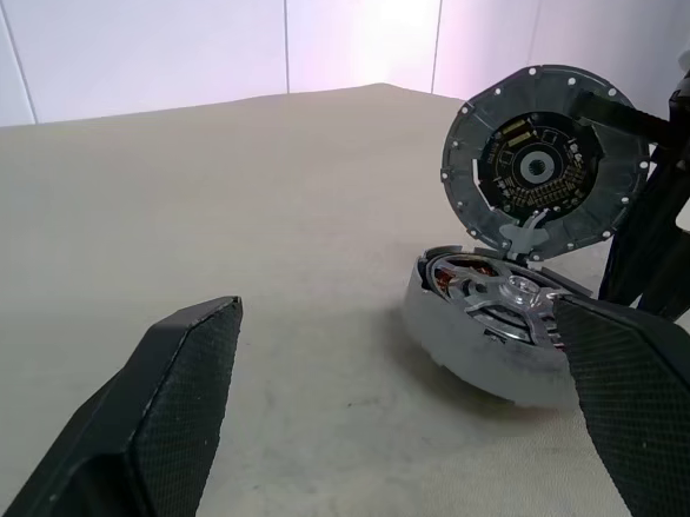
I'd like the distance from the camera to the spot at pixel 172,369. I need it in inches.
2.7
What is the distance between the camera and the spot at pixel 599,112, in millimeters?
184
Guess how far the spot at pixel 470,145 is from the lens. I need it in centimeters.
21.5
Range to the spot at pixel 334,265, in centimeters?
28.9
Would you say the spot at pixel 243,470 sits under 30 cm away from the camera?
Yes.
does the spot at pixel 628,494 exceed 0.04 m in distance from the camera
Yes.
